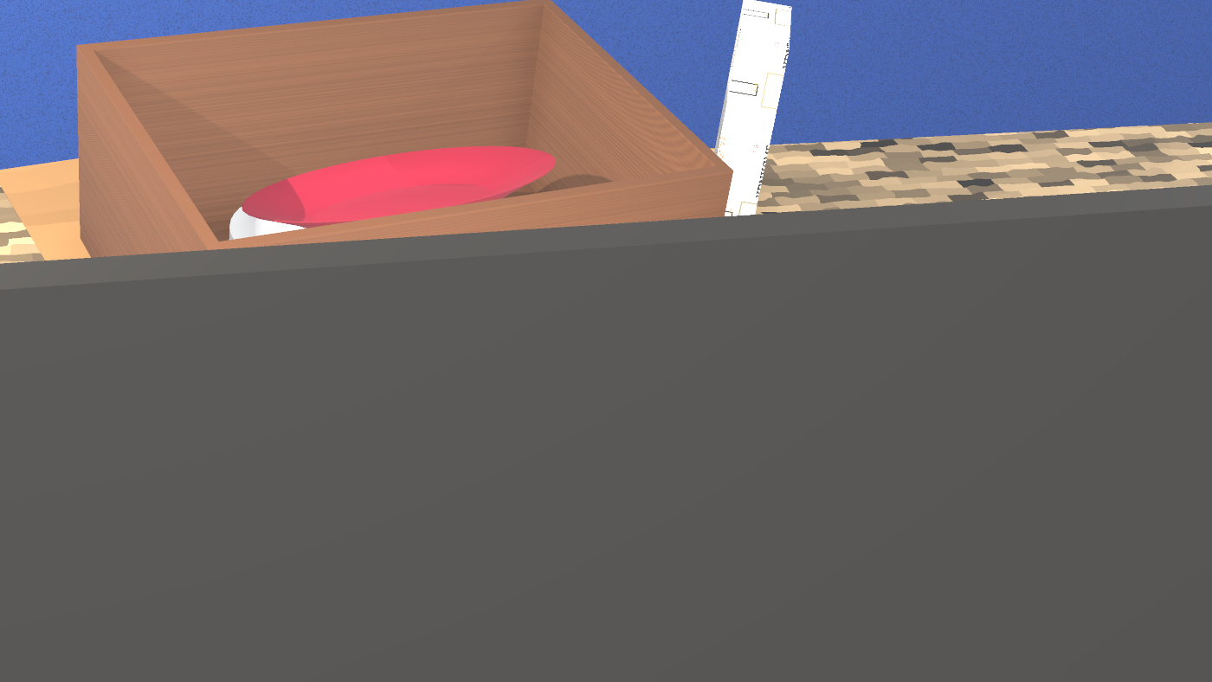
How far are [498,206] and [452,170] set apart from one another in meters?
0.240

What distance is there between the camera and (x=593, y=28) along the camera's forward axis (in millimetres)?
2047

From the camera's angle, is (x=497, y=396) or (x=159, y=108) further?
(x=159, y=108)

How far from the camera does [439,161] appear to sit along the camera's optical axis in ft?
5.169

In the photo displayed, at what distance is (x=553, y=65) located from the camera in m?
1.620

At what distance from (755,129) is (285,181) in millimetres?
395

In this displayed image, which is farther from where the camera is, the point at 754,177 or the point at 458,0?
the point at 458,0

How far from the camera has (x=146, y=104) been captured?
1.487 meters

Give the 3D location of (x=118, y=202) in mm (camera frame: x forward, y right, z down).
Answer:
(1413, -358, -102)

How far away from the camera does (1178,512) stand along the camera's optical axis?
115.1cm

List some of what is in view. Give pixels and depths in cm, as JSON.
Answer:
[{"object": "box", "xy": [752, 99], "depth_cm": 161.0}]

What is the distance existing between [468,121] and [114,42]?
32.1cm

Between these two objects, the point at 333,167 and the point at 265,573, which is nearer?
the point at 265,573

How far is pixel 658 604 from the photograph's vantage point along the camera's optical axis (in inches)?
41.10

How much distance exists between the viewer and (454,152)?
5.184 feet

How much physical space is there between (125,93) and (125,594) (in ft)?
2.145

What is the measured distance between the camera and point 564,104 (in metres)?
1.615

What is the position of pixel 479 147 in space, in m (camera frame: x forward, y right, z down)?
(1.576, -0.104, -0.158)
